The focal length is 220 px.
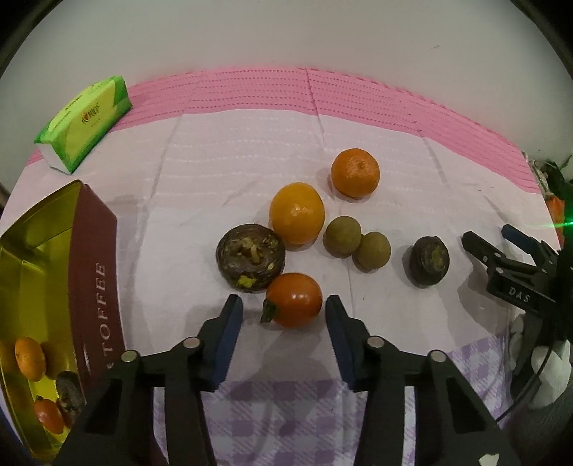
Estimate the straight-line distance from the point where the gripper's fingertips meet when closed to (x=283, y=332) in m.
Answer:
0.019

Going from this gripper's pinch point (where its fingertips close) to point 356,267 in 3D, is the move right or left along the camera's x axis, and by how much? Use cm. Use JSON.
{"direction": "right", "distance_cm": 4.9}

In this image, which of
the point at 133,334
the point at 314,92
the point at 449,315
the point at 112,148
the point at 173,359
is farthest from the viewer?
the point at 314,92

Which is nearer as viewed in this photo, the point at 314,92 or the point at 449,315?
the point at 449,315

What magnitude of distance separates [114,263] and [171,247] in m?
0.051

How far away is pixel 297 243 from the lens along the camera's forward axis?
5.43 inches

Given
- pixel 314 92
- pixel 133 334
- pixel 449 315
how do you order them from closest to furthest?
1. pixel 133 334
2. pixel 449 315
3. pixel 314 92

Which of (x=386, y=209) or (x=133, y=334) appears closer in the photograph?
(x=133, y=334)

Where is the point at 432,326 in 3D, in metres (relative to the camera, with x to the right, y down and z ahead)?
(0.110, 0.061, 0.130)

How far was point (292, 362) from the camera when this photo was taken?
11.6cm

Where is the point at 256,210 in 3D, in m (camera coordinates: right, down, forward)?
(-0.020, -0.024, 0.156)

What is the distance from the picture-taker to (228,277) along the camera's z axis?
0.395 feet

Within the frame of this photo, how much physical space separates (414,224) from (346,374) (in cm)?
14.1

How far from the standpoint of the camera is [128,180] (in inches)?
6.33

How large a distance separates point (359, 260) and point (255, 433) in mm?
129

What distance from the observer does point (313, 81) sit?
9.79 inches

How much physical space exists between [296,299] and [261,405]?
0.070 m

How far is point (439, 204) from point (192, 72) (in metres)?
0.392

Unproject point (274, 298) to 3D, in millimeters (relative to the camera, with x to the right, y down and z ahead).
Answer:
(-6, 27, 108)

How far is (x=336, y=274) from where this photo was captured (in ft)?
0.464

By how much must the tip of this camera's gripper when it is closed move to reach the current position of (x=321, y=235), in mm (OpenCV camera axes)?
(25, -41, 21)

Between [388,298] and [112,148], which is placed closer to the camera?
[388,298]

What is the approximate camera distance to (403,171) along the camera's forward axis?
18.9 centimetres

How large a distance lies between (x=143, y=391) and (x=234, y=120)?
0.231m

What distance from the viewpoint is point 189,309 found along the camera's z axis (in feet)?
0.405

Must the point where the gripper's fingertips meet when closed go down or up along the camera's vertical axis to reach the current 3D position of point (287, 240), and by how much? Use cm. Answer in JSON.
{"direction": "up", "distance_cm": 3.7}

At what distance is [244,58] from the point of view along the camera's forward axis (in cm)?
24.9
